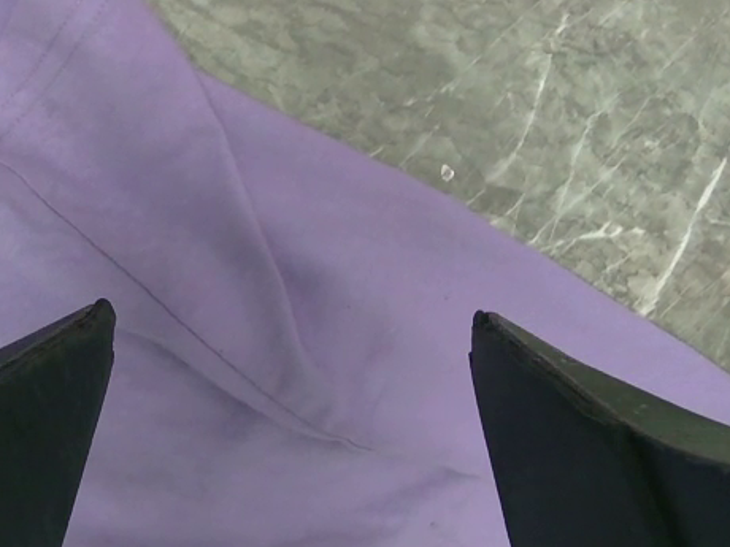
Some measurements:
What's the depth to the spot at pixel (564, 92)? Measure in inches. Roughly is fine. 12 inches
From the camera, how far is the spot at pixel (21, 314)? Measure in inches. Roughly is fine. 8 inches
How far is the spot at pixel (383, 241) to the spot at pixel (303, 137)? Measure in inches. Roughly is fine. 2 inches
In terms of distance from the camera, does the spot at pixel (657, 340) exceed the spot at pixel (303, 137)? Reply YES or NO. YES
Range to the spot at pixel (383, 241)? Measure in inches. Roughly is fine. 11 inches
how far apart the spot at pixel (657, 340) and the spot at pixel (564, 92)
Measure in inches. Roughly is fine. 6 inches
